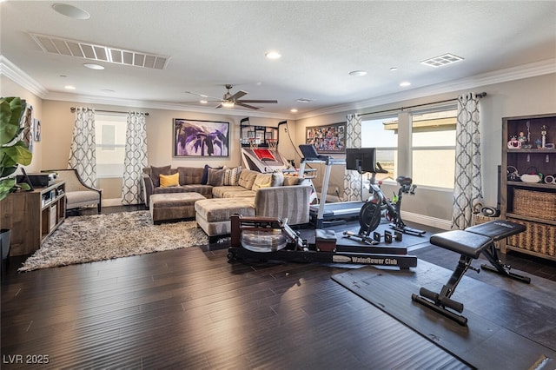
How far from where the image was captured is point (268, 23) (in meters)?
2.60

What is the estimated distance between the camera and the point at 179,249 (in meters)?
3.65

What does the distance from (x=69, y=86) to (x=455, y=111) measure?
7148 mm

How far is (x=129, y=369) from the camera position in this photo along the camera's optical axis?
5.23ft

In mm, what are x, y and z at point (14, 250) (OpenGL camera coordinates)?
(-3163, -787, -3293)

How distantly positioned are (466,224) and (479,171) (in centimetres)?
86

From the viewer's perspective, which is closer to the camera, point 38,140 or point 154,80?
point 154,80

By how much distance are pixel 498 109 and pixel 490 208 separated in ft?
4.94

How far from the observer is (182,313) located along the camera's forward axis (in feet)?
7.16

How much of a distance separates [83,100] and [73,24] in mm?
4217

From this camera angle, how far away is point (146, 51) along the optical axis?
3.33 m

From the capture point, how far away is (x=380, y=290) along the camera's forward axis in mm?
2600

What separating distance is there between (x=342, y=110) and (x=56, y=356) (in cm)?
674

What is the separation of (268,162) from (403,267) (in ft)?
13.7

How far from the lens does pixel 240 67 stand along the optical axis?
388 centimetres

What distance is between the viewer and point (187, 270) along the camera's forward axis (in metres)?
2.99

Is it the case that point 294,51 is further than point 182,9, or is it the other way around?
point 294,51

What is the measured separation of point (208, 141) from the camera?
24.9 ft

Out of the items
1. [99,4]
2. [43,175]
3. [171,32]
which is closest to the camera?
[99,4]

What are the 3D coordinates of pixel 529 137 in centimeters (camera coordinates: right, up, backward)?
(350, 66, -382)

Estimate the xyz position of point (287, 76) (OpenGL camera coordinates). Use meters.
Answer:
(0.14, 1.72, -4.36)

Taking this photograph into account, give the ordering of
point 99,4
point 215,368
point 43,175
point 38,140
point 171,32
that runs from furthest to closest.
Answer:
1. point 38,140
2. point 43,175
3. point 171,32
4. point 99,4
5. point 215,368

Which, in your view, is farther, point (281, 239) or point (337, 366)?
point (281, 239)
